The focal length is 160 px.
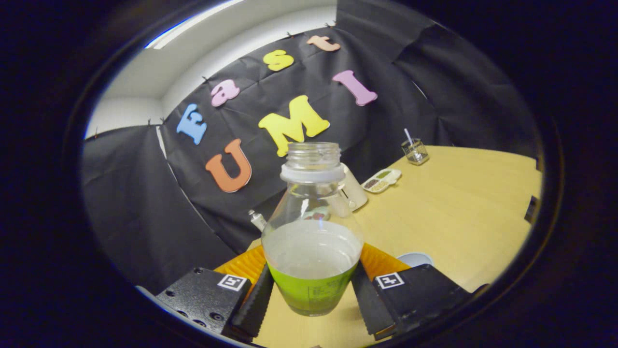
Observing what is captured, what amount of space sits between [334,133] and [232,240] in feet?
3.331

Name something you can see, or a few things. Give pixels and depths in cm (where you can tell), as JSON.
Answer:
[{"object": "small bottle", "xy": [257, 220], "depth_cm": 61.9}, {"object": "straw", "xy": [408, 136], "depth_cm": 58.2}, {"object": "cup", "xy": [415, 259], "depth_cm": 15.0}, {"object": "clear bottle", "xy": [313, 227]}, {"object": "wooden table", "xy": [458, 217]}, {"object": "ridged orange coaster", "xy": [241, 266], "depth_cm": 8.3}]

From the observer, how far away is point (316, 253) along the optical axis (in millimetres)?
75

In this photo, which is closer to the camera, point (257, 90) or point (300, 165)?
point (300, 165)

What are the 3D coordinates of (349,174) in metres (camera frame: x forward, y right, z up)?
(0.526, 0.125, 0.012)

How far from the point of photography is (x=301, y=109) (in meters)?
0.819

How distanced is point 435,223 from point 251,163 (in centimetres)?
90.0

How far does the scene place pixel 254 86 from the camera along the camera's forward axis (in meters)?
0.804

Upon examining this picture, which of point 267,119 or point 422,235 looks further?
point 267,119

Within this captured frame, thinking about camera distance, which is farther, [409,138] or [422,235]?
[409,138]

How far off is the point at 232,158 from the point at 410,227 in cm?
95.4

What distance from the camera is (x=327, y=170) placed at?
0.270 feet

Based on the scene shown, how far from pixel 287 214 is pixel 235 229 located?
100.0 centimetres

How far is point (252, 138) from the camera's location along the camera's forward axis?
0.852 m

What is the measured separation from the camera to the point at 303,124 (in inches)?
32.52

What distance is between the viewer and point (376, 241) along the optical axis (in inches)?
13.02

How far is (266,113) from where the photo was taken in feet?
2.751

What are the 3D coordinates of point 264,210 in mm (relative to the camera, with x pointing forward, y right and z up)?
(862, -284, -222)
